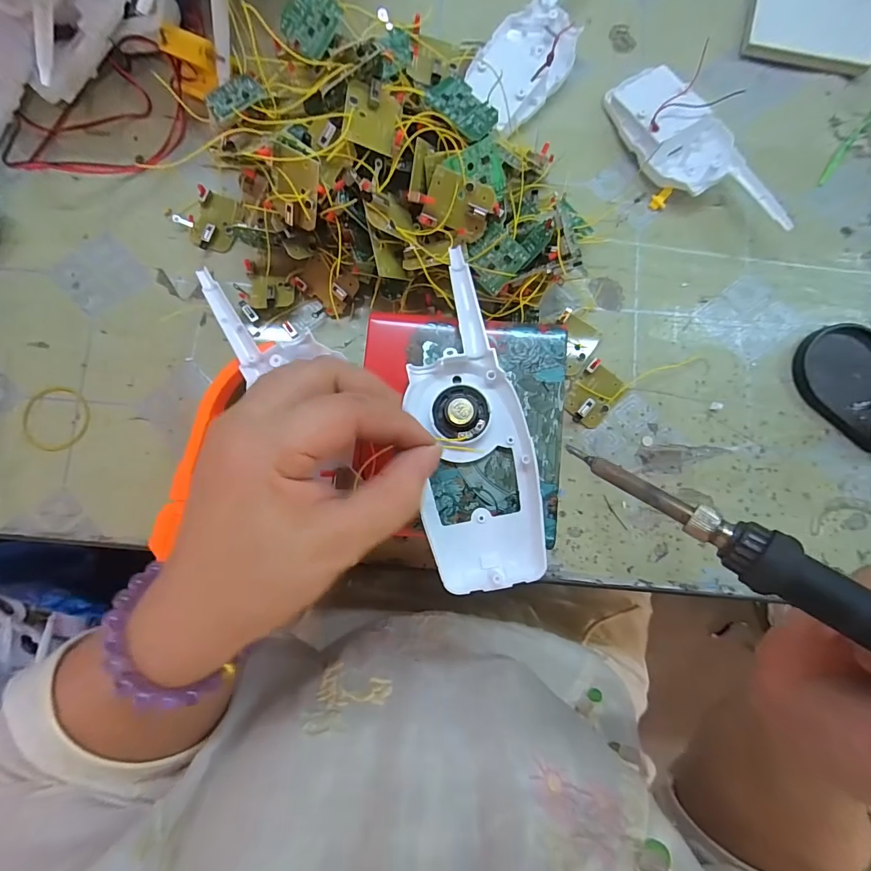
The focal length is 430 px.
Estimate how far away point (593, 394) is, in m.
0.307
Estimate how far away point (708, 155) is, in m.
0.303
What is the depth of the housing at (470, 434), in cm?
21.1
